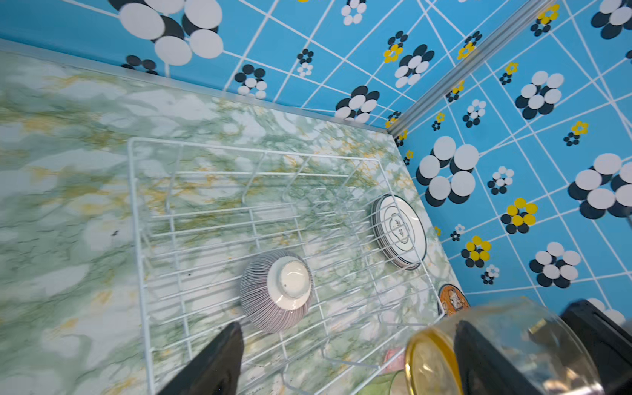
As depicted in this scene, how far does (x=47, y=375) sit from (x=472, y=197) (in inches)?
35.62

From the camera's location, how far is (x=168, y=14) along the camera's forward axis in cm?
43.3

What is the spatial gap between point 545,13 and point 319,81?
0.625 m

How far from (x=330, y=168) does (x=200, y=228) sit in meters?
0.337

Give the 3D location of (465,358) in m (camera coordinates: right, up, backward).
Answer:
(0.051, -0.051, -0.082)

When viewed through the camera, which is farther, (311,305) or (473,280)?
(473,280)

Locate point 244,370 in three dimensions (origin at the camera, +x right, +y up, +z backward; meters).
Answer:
(-0.093, -0.218, -0.367)

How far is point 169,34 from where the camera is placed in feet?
1.510

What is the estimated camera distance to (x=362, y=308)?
51.5 cm

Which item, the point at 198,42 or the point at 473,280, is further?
the point at 473,280

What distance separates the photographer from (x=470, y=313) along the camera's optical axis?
0.156 metres

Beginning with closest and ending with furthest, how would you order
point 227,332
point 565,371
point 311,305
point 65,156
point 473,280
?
point 227,332 < point 565,371 < point 65,156 < point 311,305 < point 473,280

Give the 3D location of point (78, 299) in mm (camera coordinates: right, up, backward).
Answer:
(-254, -103, -317)

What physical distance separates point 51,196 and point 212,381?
384 millimetres

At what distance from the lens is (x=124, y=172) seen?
395 mm

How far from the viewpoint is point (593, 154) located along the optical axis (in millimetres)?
529

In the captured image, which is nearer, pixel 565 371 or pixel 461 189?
pixel 565 371

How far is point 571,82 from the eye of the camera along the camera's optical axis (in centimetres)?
55.3

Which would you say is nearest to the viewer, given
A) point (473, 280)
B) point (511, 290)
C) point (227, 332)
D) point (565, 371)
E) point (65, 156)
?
point (227, 332)

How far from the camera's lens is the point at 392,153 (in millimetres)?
862

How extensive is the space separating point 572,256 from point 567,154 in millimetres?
245

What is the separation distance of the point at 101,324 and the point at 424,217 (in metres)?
0.768

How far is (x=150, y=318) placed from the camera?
0.340 m
